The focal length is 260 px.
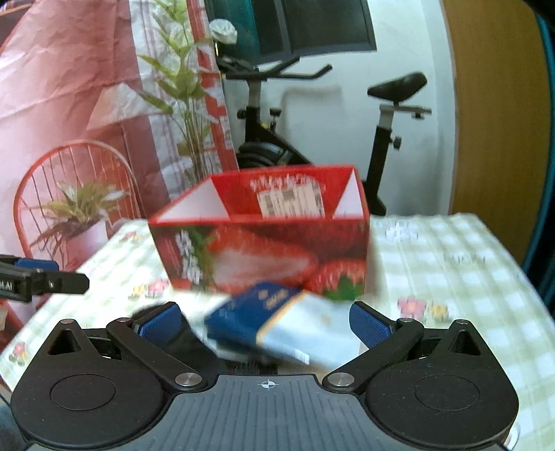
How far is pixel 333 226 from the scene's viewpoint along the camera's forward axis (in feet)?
0.93

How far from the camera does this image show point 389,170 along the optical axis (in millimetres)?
1156

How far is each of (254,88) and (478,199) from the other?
0.97m

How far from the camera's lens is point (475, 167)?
0.48 metres

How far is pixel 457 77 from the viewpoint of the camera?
1.303ft

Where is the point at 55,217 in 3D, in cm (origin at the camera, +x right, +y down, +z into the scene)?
(-55.7, -6.7, 51.6)

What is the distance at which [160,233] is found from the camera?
0.36 metres

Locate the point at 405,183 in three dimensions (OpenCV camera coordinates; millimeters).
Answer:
(699, -298, 1148)

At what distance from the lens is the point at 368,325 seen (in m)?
0.11

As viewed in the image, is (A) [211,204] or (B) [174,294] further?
(A) [211,204]

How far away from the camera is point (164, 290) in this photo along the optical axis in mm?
420

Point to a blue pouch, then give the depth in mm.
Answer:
(257, 317), 229 mm

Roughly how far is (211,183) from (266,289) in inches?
12.48

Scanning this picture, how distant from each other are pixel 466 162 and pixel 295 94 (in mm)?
976

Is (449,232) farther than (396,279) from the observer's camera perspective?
Yes

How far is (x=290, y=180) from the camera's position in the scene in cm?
49.8

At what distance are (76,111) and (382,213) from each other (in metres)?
1.20

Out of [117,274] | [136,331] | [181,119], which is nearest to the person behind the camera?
[136,331]
